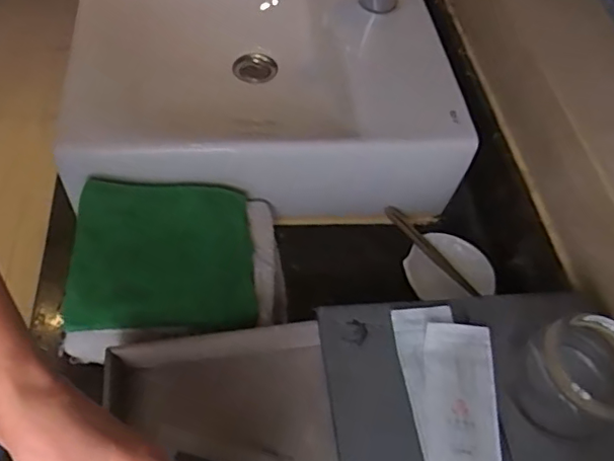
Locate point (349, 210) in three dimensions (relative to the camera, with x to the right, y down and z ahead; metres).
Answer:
(0.048, -0.026, 0.690)

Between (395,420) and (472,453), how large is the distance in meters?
0.057

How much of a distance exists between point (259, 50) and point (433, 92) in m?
0.278

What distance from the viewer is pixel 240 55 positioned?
0.819 m

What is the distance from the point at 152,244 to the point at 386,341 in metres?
0.228

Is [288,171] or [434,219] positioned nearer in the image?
[288,171]

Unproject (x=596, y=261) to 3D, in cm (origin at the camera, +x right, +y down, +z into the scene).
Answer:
(25.6, 2.5, 55.0)

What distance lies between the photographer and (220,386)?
1.662 feet

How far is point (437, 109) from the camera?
64.8cm

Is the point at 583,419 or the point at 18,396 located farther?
the point at 583,419

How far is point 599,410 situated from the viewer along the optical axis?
15.75 inches

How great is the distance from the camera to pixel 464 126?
624mm

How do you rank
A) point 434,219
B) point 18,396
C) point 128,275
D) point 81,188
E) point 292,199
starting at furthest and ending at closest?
point 434,219 → point 292,199 → point 81,188 → point 128,275 → point 18,396

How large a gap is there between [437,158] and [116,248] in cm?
34.8

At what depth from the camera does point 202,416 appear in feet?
1.597

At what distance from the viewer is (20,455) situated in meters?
0.275

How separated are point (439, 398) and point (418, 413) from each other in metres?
0.019

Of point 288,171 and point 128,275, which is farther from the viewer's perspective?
point 288,171

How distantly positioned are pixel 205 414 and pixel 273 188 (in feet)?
0.816

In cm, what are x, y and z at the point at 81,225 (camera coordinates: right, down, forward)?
(-21.9, -0.5, 53.6)

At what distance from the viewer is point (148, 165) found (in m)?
0.577

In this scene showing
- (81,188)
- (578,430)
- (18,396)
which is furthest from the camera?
(81,188)

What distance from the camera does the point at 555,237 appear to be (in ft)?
1.951
